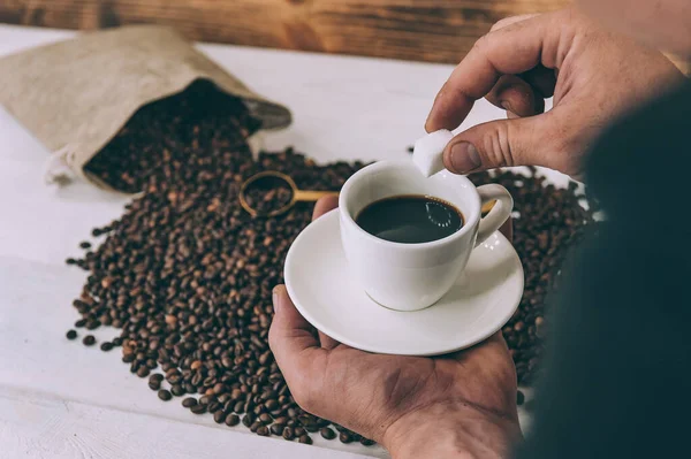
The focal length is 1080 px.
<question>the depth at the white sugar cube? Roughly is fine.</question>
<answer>53cm</answer>
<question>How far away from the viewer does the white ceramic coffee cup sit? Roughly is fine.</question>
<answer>52cm</answer>
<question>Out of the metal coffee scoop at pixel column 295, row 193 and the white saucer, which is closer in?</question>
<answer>the white saucer</answer>
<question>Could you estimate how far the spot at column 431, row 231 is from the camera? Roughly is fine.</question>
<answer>55cm</answer>
